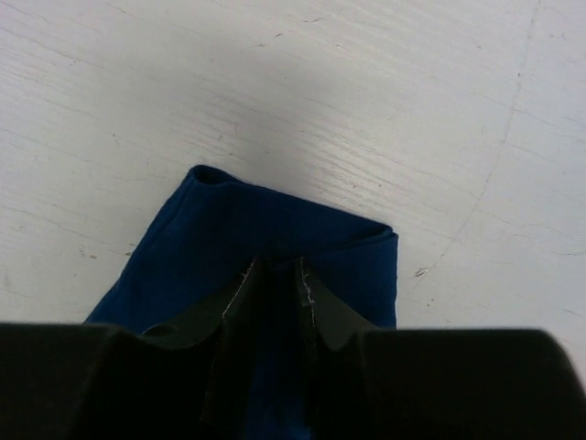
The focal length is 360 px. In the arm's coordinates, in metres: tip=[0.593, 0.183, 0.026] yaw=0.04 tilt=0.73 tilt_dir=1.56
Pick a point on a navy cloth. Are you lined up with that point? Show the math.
Navy cloth: at (221, 220)
Going straight down, the gripper lands at: (278, 265)
Error right in the picture ≈ -0.023 m
Error up in the picture ≈ 0.019 m
Picture right, in the arm's axes = (cos(yaw), sin(yaw)) = (cos(0.04), sin(0.04)) = (0.999, 0.040)
Picture up, in the arm's axes = (-sin(yaw), cos(yaw)) = (-0.040, 0.999)
Move = error right * picture right + error up * picture up = -0.023 * (0.999, 0.040) + 0.019 * (-0.040, 0.999) = (-0.024, 0.018) m
Target = tip + move = (0.593, 0.183) + (-0.024, 0.018) = (0.569, 0.201) m
Distance to move = sqrt((-0.024)^2 + 0.018^2) = 0.030 m
Lined up (within 0.02 m)? 0.030 >= 0.02, so no
